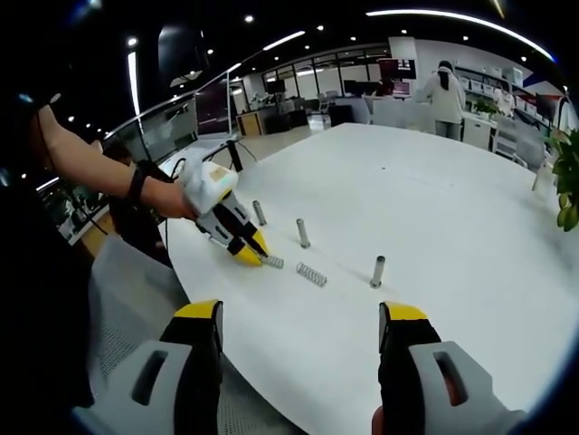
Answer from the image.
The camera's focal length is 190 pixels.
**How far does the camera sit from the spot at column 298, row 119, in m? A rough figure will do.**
about 4.76 metres

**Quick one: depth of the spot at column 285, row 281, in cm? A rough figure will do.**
about 29 centimetres

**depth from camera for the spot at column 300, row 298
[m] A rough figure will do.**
about 0.26 metres

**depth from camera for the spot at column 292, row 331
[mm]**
about 221 millimetres

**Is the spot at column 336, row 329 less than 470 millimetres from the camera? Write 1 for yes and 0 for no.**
1

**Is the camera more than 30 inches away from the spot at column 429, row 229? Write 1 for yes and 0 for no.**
0

